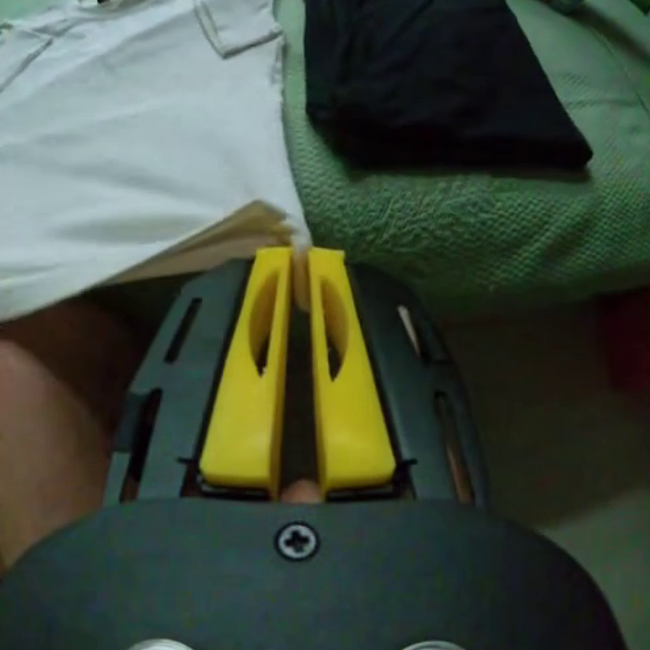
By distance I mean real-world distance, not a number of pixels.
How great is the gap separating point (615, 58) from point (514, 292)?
0.484 metres

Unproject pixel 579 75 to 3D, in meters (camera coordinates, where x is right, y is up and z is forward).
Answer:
(0.371, 0.334, 0.369)

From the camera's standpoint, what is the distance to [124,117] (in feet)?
1.033

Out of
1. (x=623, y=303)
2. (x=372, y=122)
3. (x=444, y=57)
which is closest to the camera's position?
(x=372, y=122)

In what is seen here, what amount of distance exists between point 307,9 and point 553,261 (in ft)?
1.382

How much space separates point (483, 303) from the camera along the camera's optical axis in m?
0.352

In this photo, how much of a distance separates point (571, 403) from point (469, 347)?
0.321 meters

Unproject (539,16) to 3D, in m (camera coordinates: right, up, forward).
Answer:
(0.366, 0.486, 0.405)

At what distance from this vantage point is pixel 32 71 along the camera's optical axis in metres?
0.332

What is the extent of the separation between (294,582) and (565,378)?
1.001 m

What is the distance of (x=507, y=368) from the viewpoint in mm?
836

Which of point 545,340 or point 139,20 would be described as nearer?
point 139,20

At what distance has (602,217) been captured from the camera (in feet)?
1.086

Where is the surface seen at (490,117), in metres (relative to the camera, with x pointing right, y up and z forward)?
(0.171, 0.203, 0.312)

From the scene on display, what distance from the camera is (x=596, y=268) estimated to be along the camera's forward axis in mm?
345

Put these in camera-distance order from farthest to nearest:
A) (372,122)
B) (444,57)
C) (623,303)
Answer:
(623,303) > (444,57) > (372,122)

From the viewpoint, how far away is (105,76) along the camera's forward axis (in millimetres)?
329

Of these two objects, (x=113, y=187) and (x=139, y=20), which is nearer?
(x=113, y=187)

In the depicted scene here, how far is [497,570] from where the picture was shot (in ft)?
0.154

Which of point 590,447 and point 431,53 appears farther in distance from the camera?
point 590,447

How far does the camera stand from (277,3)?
1.217 ft

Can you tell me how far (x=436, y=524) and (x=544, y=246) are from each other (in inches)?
14.29

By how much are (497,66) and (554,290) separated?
26.9 cm
